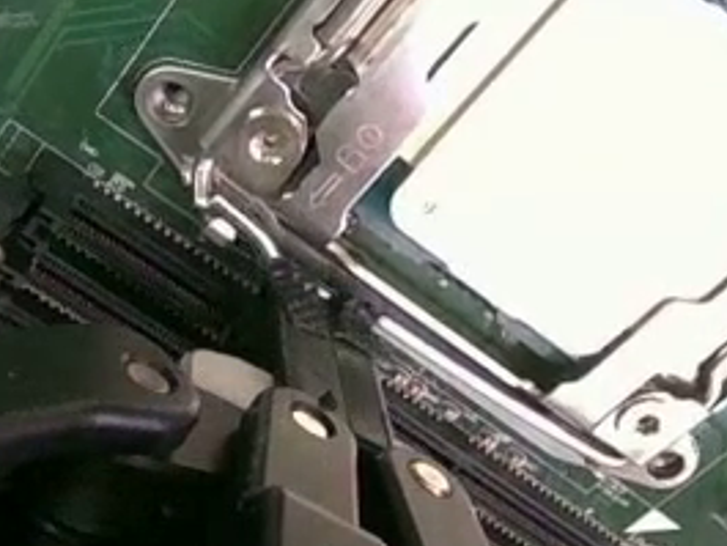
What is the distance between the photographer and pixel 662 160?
0.141 meters

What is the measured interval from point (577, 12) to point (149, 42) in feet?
0.168

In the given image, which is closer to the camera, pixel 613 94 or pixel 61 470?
pixel 61 470

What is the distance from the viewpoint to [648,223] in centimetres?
14.6

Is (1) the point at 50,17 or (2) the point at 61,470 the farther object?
(1) the point at 50,17

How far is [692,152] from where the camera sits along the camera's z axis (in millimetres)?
141

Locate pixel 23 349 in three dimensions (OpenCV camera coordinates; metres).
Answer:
(-0.032, 0.007, 0.101)

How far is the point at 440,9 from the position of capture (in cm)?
13.2

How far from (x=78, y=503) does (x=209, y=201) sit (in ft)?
0.170

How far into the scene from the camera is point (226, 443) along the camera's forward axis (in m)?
0.115

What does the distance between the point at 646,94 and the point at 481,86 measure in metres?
0.019

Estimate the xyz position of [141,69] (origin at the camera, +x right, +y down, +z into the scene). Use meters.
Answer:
(-0.028, -0.026, 0.140)

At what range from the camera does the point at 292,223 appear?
14.7 cm

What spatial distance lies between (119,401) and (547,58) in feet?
0.217

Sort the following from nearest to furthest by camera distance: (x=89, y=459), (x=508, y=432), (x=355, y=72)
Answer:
(x=89, y=459) < (x=355, y=72) < (x=508, y=432)

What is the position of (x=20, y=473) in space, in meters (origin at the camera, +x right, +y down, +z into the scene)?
(-0.033, 0.019, 0.100)

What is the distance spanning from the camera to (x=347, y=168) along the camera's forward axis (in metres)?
0.140

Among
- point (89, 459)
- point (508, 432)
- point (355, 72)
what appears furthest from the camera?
point (508, 432)

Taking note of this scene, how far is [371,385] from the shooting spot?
137mm

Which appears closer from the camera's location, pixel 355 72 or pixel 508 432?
pixel 355 72

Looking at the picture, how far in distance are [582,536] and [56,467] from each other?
0.100 m

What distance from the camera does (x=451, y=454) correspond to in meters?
0.166
